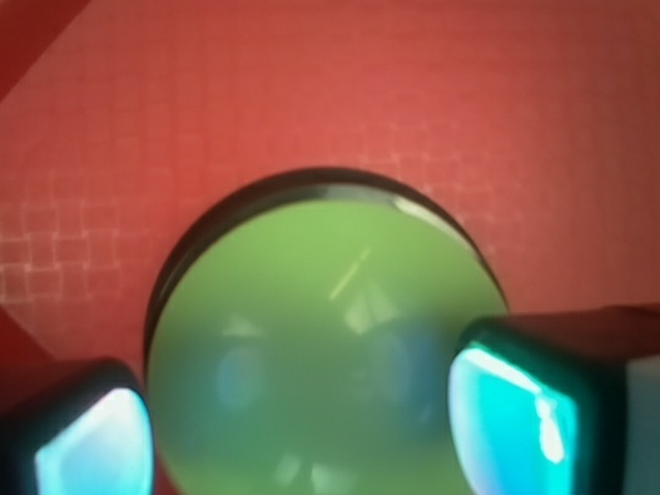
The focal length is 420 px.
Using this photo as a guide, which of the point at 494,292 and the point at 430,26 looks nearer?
the point at 494,292

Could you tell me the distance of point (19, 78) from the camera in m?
0.097

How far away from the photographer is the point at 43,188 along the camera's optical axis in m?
0.099

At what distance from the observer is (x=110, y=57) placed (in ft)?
0.325

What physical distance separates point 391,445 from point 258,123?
0.258 ft

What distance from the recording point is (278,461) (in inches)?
2.88

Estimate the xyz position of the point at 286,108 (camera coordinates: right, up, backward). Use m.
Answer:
(-0.011, 0.036, -0.104)

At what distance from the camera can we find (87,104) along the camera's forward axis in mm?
99

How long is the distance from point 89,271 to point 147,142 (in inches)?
1.42

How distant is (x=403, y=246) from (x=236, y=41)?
0.070 metres

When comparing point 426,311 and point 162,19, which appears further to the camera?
point 162,19

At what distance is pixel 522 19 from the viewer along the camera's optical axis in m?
0.110

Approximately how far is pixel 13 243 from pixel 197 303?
65mm

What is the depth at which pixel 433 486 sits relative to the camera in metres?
0.076

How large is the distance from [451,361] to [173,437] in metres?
0.052

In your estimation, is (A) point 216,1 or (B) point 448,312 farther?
(A) point 216,1

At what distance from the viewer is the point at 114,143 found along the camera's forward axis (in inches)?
3.94

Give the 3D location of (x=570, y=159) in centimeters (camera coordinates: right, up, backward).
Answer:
(6.5, 2.4, -11.2)

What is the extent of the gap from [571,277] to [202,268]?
97 mm

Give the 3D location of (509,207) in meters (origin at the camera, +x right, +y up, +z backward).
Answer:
(0.047, 0.011, -0.111)

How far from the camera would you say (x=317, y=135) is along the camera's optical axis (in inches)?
4.14
